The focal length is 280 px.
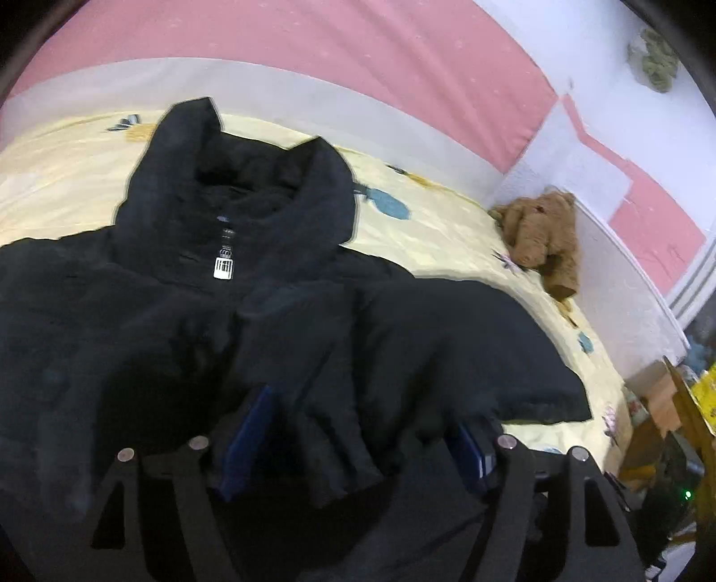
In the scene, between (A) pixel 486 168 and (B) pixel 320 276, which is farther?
(A) pixel 486 168

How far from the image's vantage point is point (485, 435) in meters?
0.07

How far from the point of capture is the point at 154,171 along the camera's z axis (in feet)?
0.60

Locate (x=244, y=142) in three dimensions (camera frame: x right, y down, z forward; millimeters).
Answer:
(-162, -251, 324)

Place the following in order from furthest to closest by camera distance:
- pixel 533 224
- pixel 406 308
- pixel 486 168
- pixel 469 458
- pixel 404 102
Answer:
pixel 486 168 > pixel 533 224 > pixel 404 102 > pixel 406 308 > pixel 469 458

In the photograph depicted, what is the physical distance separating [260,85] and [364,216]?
400mm

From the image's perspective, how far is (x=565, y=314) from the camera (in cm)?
73.8

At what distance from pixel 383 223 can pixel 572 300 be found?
0.94 metres

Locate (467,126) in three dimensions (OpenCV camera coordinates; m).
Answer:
(0.346, -0.573, 0.650)

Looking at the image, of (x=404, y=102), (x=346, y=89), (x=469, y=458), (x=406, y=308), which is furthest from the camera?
(x=404, y=102)

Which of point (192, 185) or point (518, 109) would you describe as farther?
point (518, 109)

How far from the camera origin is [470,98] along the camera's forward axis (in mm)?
568

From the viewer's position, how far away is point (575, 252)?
26.18 inches

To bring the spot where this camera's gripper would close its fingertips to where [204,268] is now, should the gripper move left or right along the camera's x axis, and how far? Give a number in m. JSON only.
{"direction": "left", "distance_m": 0.116}

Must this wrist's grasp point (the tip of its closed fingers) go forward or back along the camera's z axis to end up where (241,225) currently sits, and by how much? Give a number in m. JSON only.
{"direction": "forward", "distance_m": 0.081}

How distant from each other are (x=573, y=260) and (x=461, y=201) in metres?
0.44

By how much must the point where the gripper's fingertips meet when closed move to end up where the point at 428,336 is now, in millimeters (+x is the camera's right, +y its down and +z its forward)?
(37, -24, 1)

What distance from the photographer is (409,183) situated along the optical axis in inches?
27.11

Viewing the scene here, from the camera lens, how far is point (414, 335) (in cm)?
13.3

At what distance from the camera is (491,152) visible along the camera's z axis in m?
0.75

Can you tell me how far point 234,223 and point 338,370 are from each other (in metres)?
0.16

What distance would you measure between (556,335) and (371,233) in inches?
22.33

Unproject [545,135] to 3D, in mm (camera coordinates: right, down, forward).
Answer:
(739, -690, 705)

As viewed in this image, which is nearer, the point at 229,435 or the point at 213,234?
the point at 229,435

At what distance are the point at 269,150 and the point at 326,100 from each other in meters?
0.30

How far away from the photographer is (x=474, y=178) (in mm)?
835

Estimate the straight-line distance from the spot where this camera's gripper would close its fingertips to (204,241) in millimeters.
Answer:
169
